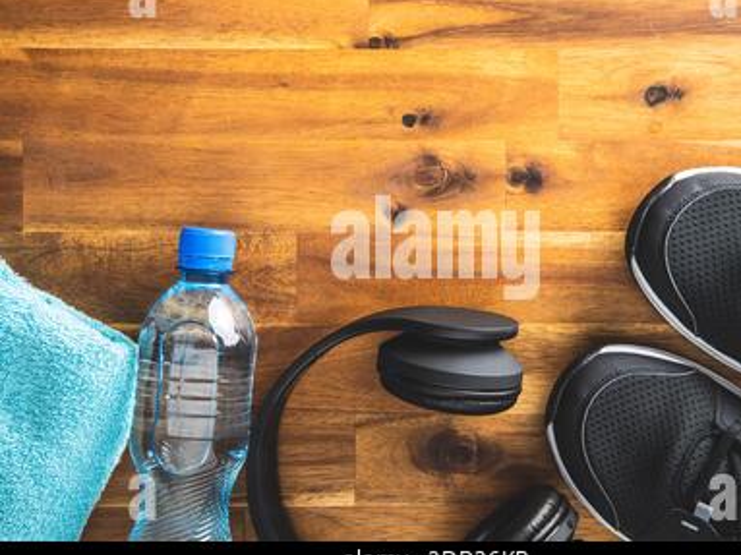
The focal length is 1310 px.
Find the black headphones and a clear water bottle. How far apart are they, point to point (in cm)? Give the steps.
Black headphones: pixel (426, 381), depth ≈ 66.5 cm
Clear water bottle: pixel (192, 395), depth ≈ 75.5 cm
Gap across the image ≈ 13.6 cm
Depth gap = 75.5 − 66.5 = 9.0 cm
Straight-line distance = √(gap across the image² + depth gap²) = √(13.6² + 9.0²) = 16.3 cm
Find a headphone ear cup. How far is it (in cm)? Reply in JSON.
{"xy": [449, 374], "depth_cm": 66.2}
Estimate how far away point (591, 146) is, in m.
0.761
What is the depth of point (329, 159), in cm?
76.0
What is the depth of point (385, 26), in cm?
75.8
